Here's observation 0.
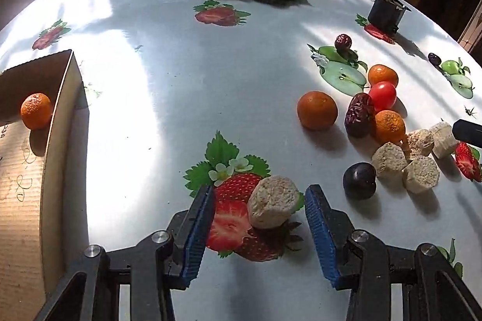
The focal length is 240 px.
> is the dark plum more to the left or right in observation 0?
Right
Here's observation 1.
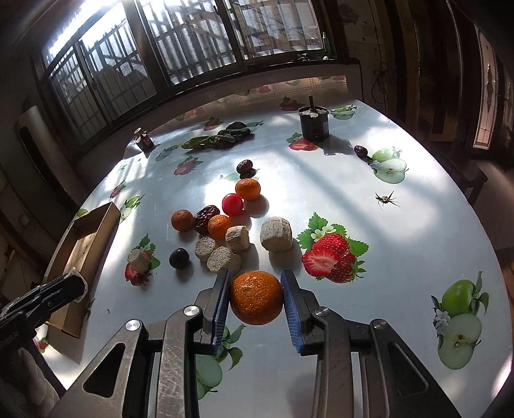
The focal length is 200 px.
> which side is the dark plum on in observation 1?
Left
